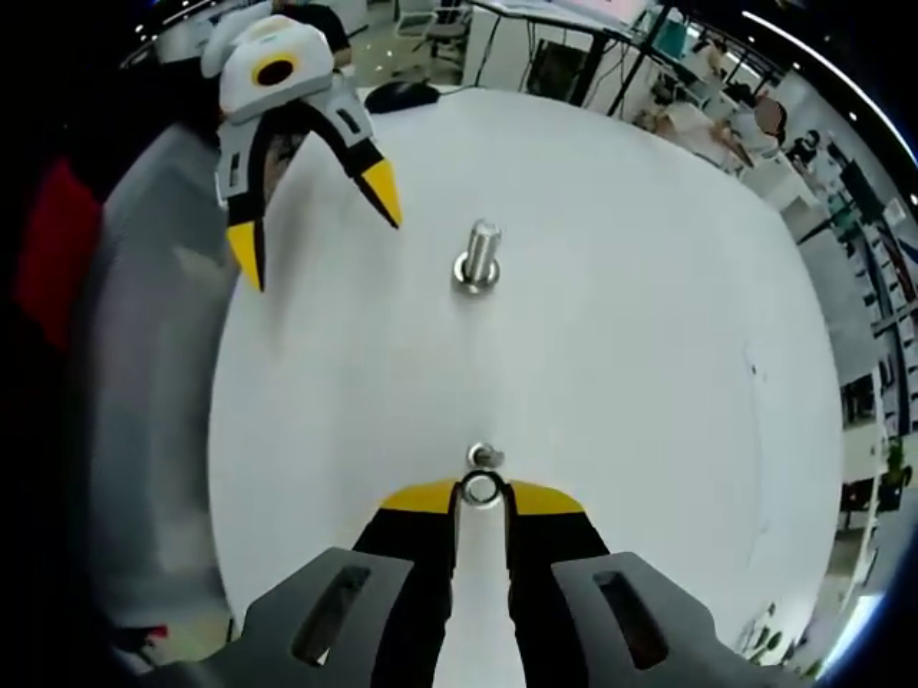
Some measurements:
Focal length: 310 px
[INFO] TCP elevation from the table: 77 mm
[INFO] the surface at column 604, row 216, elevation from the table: 0 mm
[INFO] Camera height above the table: 214 mm
